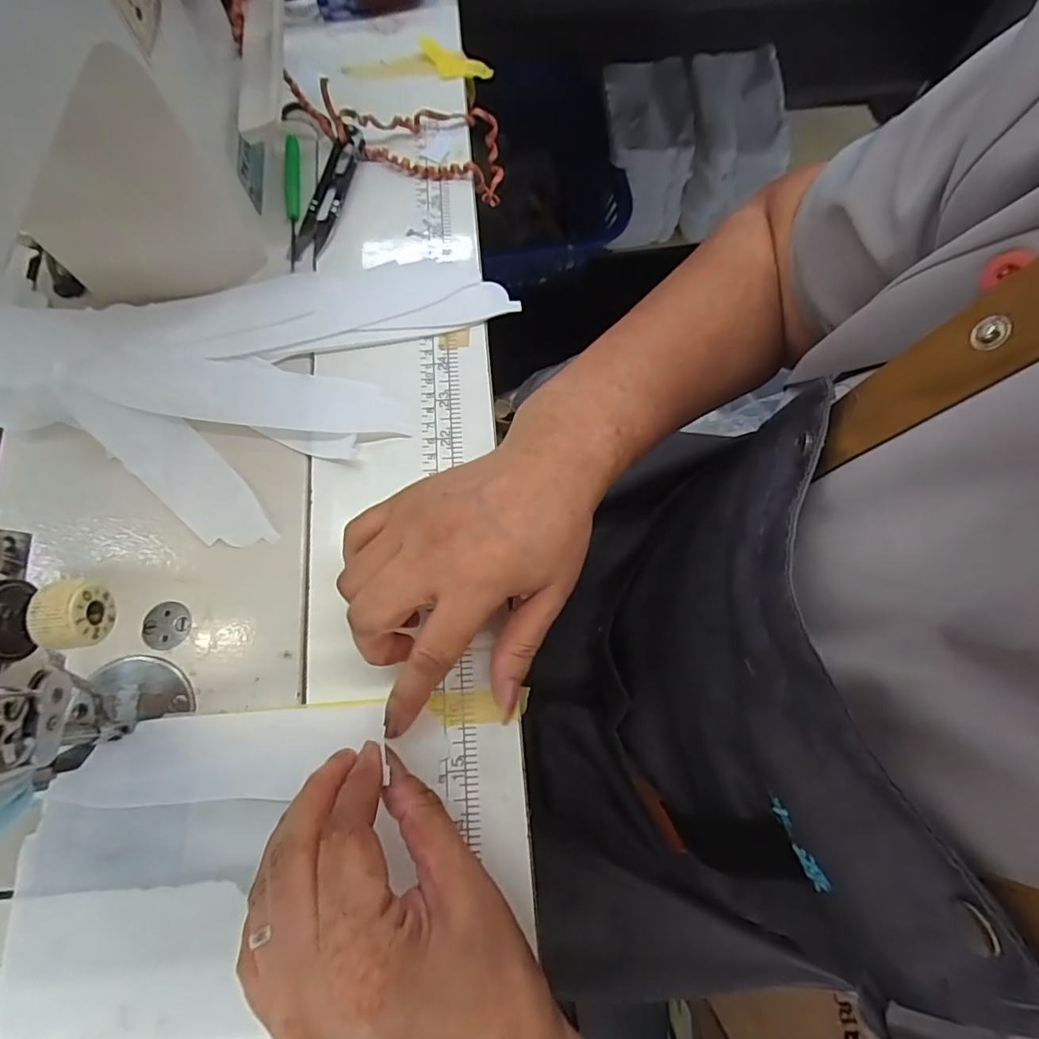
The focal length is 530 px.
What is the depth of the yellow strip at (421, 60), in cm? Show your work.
Edges: (342, 70), (493, 72)
Real size ~ 11.7 cm
Size in the image = sqrt((493 - 342)**2 + (72 - 70)**2) = 151 px
Depth = focal length * real size / size in the image = 530 * 11.7 / 151 = 41.1 cm
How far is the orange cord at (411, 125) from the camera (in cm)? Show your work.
Edges: (285, 83), (501, 163)
Real size ~ 16.3 cm
Size in the image = sqrt((501 - 285)**2 + (163 - 83)**2) = 230 px
Depth = focal length * real size / size in the image = 530 * 16.3 / 230 = 37.6 cm
